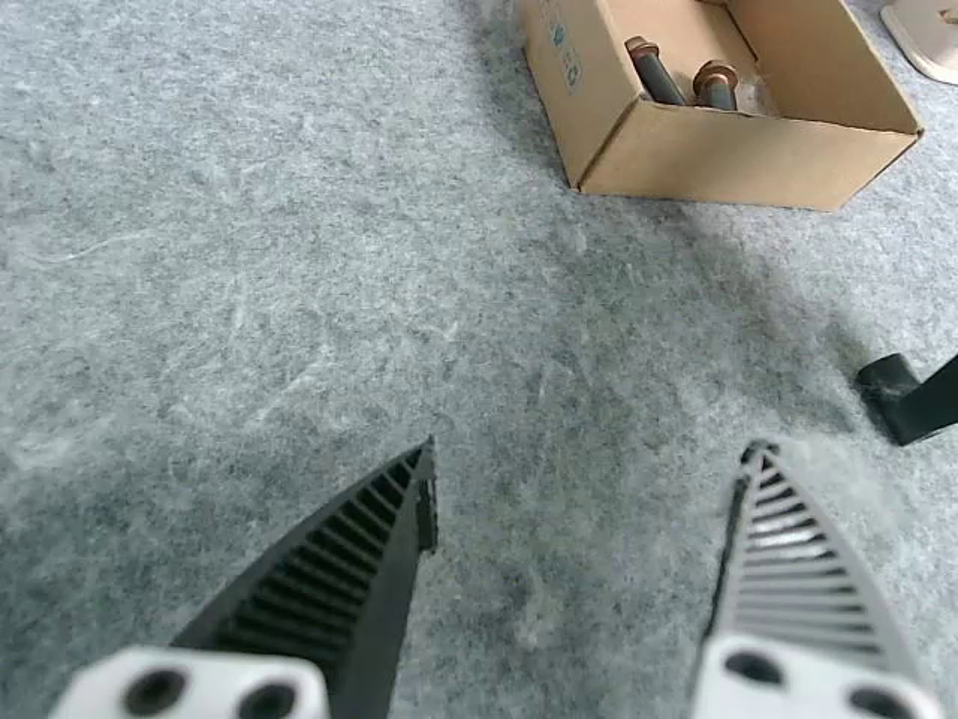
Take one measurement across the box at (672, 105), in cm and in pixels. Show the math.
Physical size: about 15.9 cm
Opposite edges: (544, 105), (909, 105)
Apparent size = 909 - 544 = 365 px
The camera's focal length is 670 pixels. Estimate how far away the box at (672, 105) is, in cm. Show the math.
Distance from the camera = focal length * physical size / apparent size = 670 * 15.9 / 365 = 29.2 cm
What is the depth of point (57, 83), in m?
0.218
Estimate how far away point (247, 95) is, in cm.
24.2
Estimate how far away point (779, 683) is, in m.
0.072
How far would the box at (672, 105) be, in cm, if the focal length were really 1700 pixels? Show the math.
Distance from the camera = focal length * physical size / apparent size = 1700 * 15.9 / 365 = 74.1 cm
